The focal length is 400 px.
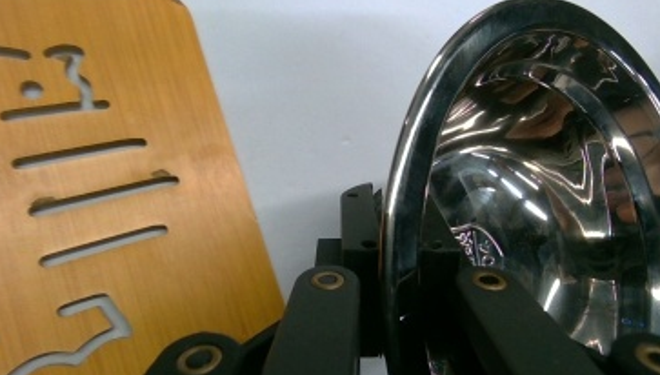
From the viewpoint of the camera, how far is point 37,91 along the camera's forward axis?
0.415ft

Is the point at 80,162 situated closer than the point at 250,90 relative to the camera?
Yes

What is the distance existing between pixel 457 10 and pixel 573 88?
10.4 cm

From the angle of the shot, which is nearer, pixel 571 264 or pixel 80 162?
pixel 80 162

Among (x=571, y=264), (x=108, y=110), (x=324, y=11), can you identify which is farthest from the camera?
(x=324, y=11)

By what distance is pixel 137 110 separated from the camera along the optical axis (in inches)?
5.37

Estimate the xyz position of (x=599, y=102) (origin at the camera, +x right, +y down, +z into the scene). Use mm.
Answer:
(102, -32, 144)

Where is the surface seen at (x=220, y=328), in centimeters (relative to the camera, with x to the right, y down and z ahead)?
(-3.5, 4.6, 12.9)

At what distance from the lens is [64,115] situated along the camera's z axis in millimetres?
128

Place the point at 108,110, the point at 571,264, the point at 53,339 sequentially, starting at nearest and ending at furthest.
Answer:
the point at 53,339
the point at 108,110
the point at 571,264

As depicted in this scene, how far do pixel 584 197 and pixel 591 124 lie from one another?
30mm

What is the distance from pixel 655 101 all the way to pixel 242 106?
0.15 meters

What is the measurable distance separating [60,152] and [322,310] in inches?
4.17

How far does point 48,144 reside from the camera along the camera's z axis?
12.4 cm

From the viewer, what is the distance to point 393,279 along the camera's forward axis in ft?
0.24

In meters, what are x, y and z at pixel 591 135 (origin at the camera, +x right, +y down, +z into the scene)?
(0.105, -0.021, 0.152)

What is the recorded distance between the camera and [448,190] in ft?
0.47

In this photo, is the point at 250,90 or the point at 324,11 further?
the point at 324,11

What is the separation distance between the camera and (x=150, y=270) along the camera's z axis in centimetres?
12.6

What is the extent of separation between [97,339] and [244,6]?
135mm

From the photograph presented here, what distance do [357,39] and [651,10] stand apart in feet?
0.97

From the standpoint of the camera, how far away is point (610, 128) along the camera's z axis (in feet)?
0.49

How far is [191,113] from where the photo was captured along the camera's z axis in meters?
0.14
